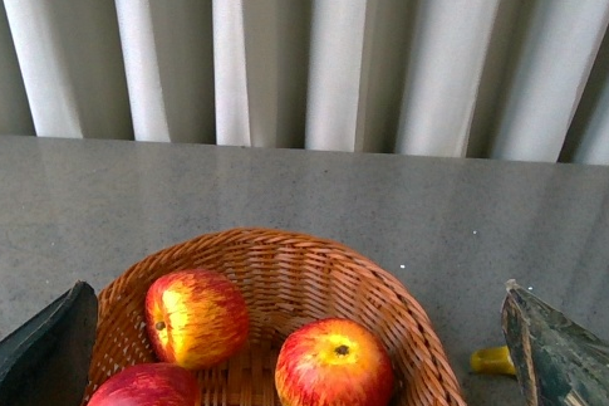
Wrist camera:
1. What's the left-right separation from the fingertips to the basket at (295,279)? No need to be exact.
right by 3 cm
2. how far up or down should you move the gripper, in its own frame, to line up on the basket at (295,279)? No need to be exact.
down by 19 cm
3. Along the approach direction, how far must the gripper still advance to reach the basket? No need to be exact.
roughly 23 cm
